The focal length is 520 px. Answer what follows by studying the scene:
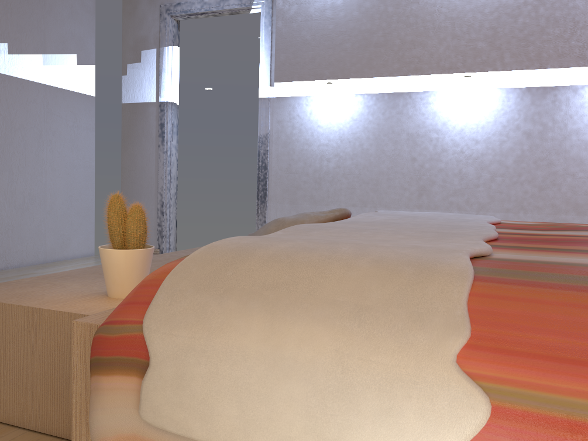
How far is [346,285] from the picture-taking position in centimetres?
77

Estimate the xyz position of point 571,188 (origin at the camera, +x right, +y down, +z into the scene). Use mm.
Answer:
(1781, -208, 3338)

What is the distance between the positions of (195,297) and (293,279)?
16 cm

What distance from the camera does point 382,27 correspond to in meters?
3.50

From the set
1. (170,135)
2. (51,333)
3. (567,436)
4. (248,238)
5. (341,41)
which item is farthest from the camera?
(170,135)

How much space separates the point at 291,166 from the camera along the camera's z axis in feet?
13.2

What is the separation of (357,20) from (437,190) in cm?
129

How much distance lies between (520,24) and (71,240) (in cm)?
354

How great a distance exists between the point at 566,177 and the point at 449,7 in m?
1.33

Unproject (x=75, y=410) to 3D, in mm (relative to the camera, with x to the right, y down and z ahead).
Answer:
(-393, 342, 929)

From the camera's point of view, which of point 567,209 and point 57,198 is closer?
point 567,209

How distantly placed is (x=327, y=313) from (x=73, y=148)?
382 cm

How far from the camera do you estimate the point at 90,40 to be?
417 centimetres

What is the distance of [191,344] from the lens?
2.51 ft

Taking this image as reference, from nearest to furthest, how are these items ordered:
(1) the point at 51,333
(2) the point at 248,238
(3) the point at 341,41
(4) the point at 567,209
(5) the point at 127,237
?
(2) the point at 248,238, (1) the point at 51,333, (5) the point at 127,237, (4) the point at 567,209, (3) the point at 341,41

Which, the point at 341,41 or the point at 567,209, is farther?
the point at 341,41

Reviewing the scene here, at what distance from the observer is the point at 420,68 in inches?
135

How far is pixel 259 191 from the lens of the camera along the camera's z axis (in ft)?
13.5

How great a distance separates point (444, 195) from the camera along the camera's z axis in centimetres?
362

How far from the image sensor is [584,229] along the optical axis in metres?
1.64

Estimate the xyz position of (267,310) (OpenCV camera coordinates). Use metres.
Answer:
(-0.04, 0.13, 0.76)

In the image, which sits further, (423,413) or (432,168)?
(432,168)

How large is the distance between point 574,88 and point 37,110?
3.64 metres
